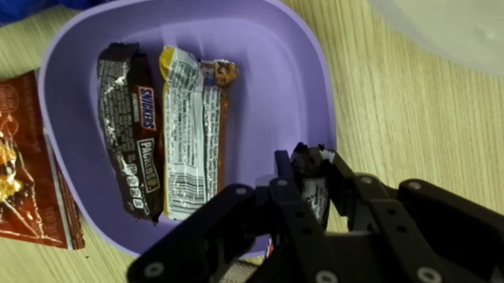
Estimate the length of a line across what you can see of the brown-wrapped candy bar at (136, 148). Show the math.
Actual span: about 12.3 cm
Opposite edges: (113, 43), (153, 221)
Span in the image = sqrt((153 - 113)^2 + (221 - 43)^2) = 182 px
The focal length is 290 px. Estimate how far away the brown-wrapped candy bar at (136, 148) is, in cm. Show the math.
Distance = focal length * actual span / span in the image = 290 * 12.3 / 182 = 19.6 cm
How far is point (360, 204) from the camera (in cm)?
11.1
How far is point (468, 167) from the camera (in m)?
0.221
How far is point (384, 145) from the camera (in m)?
0.217
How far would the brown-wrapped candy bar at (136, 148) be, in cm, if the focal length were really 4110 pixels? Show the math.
Distance = focal length * actual span / span in the image = 4110 * 12.3 / 182 = 277.8 cm
